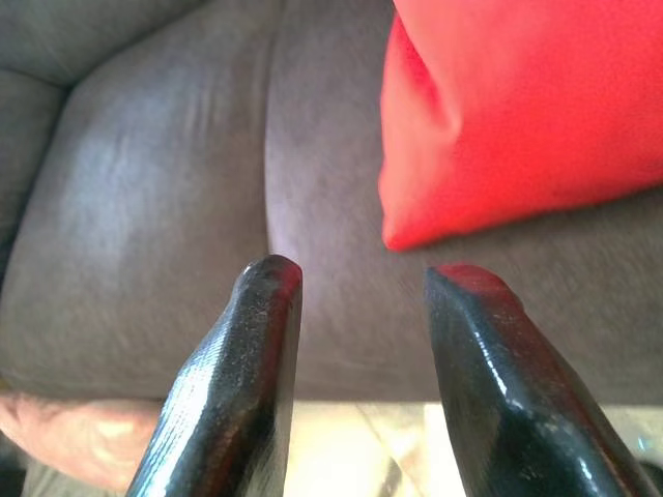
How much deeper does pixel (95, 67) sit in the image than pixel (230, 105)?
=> 31.3 cm
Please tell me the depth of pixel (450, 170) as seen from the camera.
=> 22.6 cm
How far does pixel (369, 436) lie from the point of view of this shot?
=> 77.1 cm
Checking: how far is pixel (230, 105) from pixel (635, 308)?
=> 42.7 cm
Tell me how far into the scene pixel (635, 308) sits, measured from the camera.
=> 25.5 cm
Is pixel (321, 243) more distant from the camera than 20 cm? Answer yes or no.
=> Yes
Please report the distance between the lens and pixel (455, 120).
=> 20.9 cm
